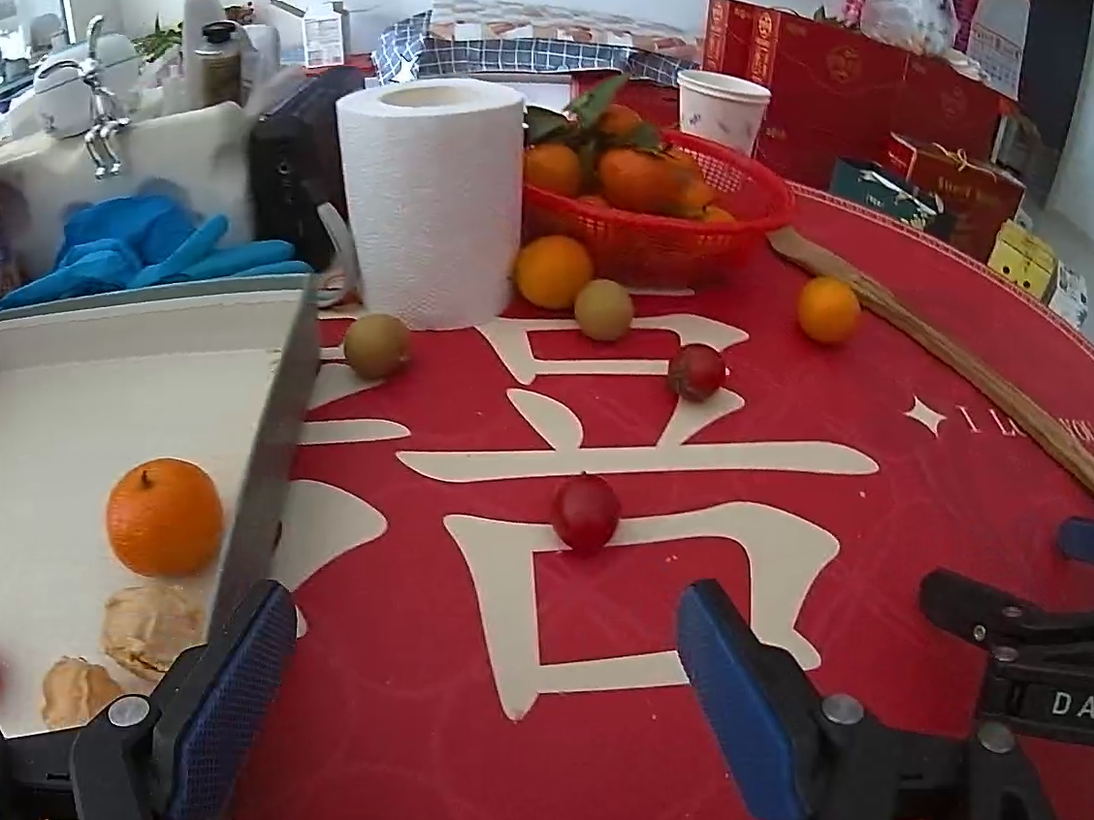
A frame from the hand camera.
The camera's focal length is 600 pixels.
If you could just squeeze the paper towel roll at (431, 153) through an opening, would the red cherry tomato at (587, 513) make it through that same opening?
(a) yes
(b) no
-> (a) yes
Claim one: the red cherry tomato at (587, 513) is bigger than the paper towel roll. Claim two: the paper towel roll is bigger than the red cherry tomato at (587, 513). Which claim is false, claim two or claim one?
(a) claim one
(b) claim two
-> (a) claim one
